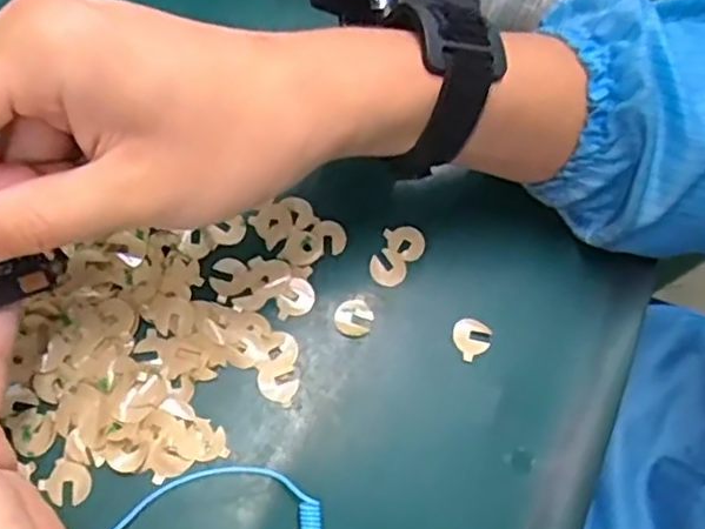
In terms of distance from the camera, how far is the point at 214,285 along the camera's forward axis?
330 millimetres

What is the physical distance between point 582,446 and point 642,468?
0.19m

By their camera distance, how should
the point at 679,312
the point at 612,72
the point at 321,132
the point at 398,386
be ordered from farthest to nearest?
the point at 679,312 > the point at 398,386 > the point at 612,72 > the point at 321,132

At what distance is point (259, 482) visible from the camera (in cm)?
29.8

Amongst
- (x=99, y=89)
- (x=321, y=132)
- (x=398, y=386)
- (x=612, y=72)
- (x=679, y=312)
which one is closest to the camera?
(x=99, y=89)

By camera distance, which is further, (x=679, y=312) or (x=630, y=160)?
(x=679, y=312)

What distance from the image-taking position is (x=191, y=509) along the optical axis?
11.56 inches

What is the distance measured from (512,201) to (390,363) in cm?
10.2

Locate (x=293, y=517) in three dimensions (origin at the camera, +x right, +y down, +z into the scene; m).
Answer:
(-0.024, 0.106, 0.295)

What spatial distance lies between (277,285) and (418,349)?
7.1 centimetres

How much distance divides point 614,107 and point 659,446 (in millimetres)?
284

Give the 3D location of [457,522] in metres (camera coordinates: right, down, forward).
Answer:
(0.045, 0.111, 0.303)

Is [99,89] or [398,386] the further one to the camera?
[398,386]

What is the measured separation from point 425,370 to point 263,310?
0.260 ft

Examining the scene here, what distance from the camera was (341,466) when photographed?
30.9 centimetres

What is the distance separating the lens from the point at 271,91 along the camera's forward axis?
23.6cm

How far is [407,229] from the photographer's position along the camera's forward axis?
0.35 m

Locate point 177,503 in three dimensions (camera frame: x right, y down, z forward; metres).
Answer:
(-0.073, 0.100, 0.294)

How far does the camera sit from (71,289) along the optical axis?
12.49 inches

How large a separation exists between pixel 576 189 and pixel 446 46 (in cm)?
9.7

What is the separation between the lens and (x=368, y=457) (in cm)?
31.2

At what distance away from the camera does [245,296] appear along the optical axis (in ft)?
1.08

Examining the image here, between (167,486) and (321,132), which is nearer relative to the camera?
(321,132)
